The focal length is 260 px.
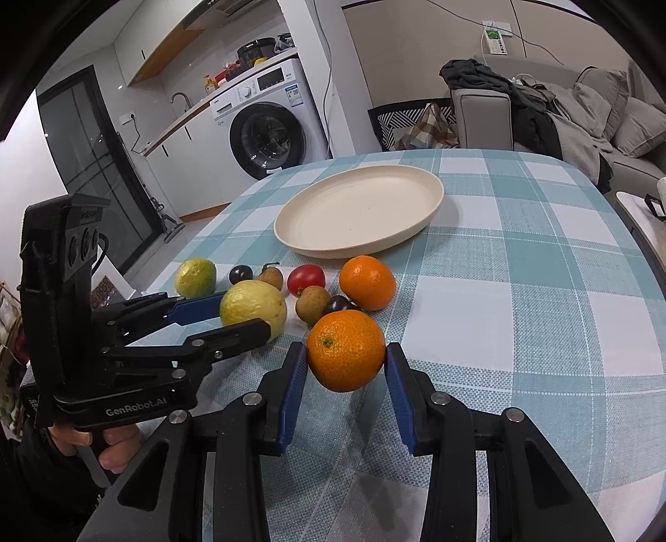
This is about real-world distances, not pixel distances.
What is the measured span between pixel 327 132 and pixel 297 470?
1.29 metres

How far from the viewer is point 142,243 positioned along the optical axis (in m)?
1.75

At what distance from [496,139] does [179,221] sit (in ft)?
8.27

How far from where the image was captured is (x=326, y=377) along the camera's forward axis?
11.0 cm

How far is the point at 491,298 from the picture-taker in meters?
0.17

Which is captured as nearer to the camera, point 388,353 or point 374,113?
point 388,353

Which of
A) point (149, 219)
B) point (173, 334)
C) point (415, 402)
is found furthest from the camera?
point (149, 219)

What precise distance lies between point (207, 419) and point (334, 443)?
0.08 meters

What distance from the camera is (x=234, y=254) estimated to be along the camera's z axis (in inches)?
12.59

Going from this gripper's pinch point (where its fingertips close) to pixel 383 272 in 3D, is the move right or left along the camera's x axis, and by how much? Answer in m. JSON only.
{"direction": "right", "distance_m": 0.025}

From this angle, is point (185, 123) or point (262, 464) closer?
point (262, 464)

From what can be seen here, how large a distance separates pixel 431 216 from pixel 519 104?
84.8 centimetres

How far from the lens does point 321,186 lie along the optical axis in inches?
13.37

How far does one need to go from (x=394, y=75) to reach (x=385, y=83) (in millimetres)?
86

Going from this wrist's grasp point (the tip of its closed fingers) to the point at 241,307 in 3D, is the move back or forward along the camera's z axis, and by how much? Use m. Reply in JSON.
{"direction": "forward", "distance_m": 0.032}

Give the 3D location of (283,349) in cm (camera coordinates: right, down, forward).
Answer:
(-4.7, 4.6, 18.6)

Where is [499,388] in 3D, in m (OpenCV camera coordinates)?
(0.089, 0.058, 0.120)

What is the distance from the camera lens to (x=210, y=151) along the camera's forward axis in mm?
1363

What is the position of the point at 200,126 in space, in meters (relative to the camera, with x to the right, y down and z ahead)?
(-0.942, -1.054, 1.218)

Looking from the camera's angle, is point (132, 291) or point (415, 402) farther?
point (132, 291)

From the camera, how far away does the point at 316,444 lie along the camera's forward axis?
12.8 centimetres

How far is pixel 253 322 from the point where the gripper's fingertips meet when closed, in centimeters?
6.2

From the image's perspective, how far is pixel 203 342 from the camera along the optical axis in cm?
12.1

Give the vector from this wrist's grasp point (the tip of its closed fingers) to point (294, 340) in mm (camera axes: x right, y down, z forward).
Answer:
(-39, 3, 60)

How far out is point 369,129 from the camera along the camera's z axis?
51.06 inches

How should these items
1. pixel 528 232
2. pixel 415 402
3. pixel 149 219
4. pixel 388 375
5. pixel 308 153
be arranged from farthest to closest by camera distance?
pixel 149 219 → pixel 308 153 → pixel 528 232 → pixel 388 375 → pixel 415 402

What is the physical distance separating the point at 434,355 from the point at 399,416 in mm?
76
